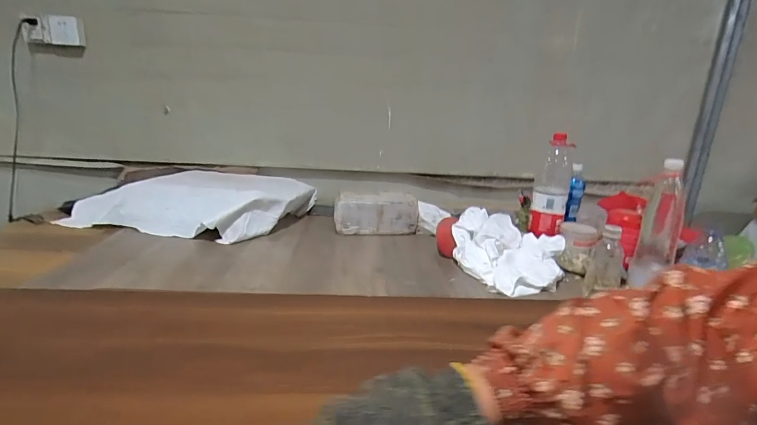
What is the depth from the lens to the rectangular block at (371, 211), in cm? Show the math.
Opposite edges: (333, 213), (418, 213)
Real span parallel to the image plane ≈ 24.8 cm
Apparent span = 418 - 333 = 85 px
Focal length ≈ 390 px
Distance = focal length × real span / apparent span = 390 × 24.8 / 85 = 113.8 cm
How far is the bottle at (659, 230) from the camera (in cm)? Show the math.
Opposite edges: (679, 158), (645, 284)
Real span parallel to the image plane ≈ 27.6 cm
Apparent span = √((679 - 645)² + (284 - 158)²) = 131 px
Distance = focal length × real span / apparent span = 390 × 27.6 / 131 = 82.2 cm
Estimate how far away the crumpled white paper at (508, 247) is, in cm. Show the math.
Opposite edges: (452, 233), (563, 276)
Real span parallel to the image plane ≈ 28.1 cm
Apparent span = √((563 - 452)² + (276 - 233)²) = 119 px
Distance = focal length × real span / apparent span = 390 × 28.1 / 119 = 92.1 cm
